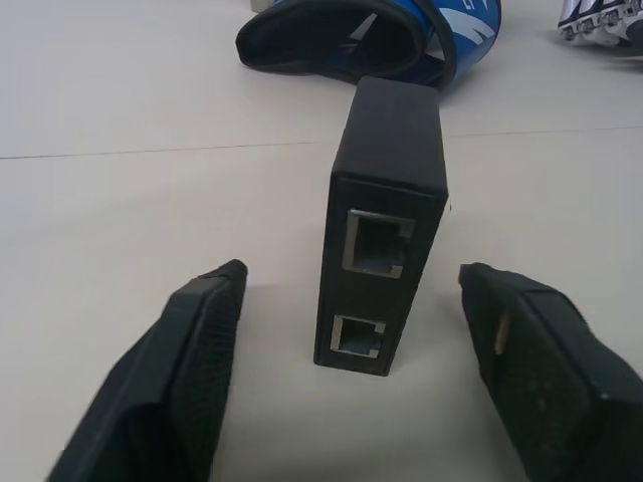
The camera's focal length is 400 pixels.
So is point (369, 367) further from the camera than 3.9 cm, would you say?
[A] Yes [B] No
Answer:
A
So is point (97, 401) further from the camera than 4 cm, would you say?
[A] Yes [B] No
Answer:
A
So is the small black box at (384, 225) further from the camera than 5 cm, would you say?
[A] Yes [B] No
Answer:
A
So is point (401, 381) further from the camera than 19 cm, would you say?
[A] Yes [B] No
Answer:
B
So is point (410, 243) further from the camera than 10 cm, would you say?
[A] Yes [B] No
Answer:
B
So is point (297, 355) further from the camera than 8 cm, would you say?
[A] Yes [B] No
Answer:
A
